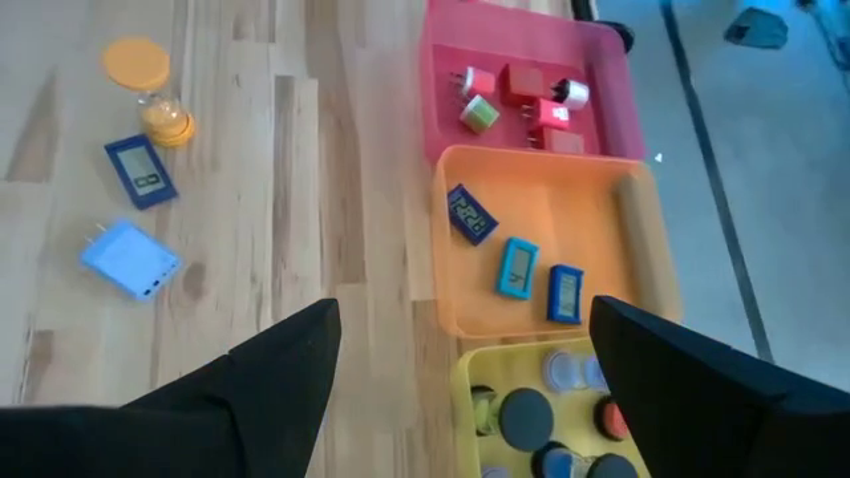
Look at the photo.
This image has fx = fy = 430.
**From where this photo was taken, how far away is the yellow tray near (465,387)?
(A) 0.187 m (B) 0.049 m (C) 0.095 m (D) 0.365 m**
D

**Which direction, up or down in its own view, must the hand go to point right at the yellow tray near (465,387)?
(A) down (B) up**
A

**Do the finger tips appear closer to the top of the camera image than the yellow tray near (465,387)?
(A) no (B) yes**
B

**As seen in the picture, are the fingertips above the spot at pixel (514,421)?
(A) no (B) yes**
B

